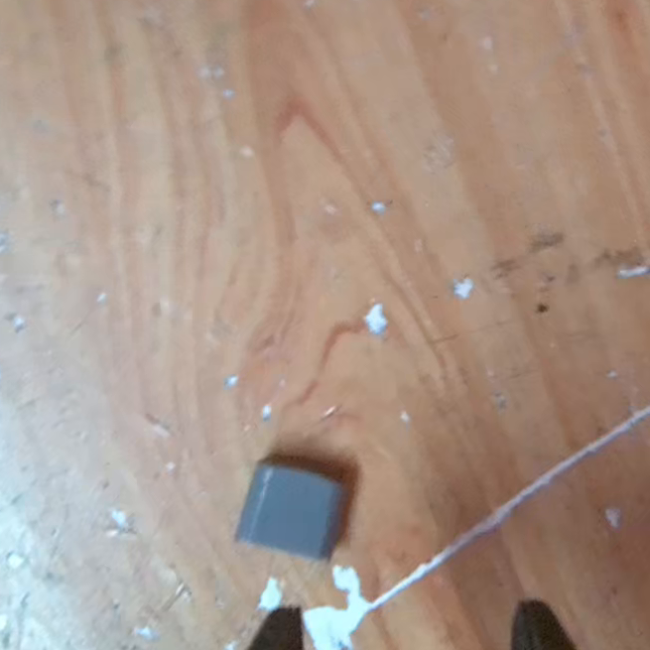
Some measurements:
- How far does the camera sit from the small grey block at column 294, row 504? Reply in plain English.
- I'd say 0.130 metres.
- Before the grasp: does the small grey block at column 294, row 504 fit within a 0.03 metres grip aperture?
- Yes.
